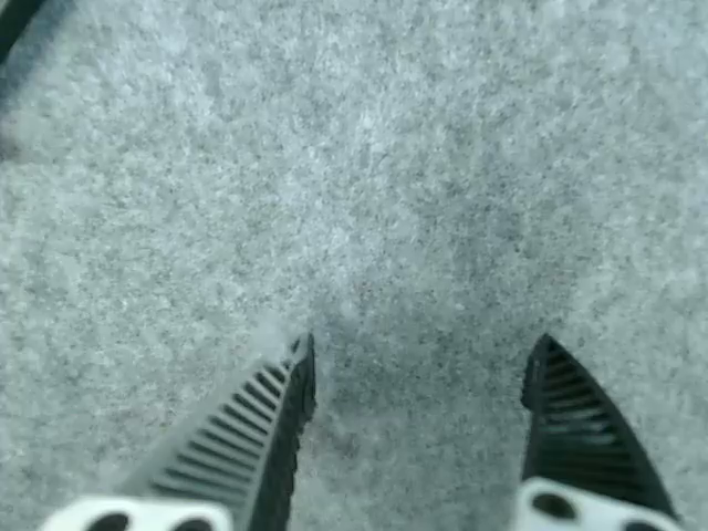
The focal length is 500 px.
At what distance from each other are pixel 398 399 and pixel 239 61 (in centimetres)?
10.9

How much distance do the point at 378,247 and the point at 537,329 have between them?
0.060 meters

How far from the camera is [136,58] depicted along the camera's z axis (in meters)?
0.122

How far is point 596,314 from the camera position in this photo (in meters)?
0.162

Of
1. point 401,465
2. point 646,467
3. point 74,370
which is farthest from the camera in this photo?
point 401,465

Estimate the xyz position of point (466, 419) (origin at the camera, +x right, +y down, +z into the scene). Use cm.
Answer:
(3.8, 5.0, 16.6)

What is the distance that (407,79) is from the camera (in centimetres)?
13.3

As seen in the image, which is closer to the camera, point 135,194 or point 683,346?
point 135,194

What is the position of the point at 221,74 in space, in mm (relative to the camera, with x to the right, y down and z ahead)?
(-33, -49, 126)

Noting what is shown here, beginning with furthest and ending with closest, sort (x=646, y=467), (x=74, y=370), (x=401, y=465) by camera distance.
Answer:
1. (x=401, y=465)
2. (x=74, y=370)
3. (x=646, y=467)

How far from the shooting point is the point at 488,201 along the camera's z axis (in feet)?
0.479

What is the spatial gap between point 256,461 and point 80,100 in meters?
0.097

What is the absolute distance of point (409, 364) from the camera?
0.157m

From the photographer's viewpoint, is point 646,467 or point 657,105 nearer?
point 646,467

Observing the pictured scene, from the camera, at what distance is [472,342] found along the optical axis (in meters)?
0.158

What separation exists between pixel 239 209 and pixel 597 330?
0.393ft

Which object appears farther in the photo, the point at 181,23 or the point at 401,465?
the point at 401,465

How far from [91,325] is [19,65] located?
0.068 meters

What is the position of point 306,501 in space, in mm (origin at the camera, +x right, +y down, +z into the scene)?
(-15, 77, 166)

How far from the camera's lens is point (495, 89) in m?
0.137

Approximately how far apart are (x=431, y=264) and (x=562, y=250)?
0.135ft

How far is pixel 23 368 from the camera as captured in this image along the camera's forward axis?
13.9 cm

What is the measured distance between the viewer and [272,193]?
0.447ft
